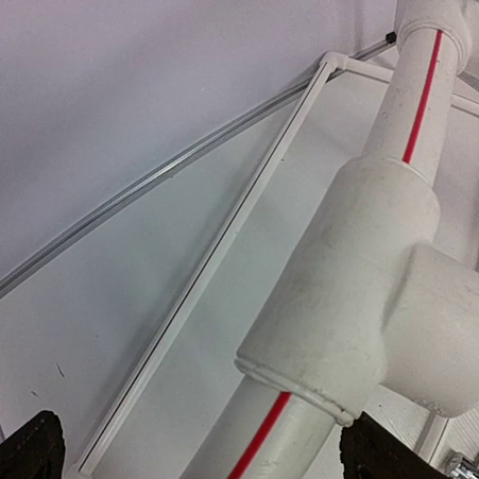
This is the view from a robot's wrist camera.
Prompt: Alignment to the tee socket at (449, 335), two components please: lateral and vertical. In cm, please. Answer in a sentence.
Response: That's 5.1 cm to the right and 4.3 cm up.

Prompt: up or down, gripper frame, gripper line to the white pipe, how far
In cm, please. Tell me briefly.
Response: Roughly 2.4 cm up.

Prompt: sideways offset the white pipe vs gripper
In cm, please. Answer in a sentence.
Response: That's 2.0 cm to the right.

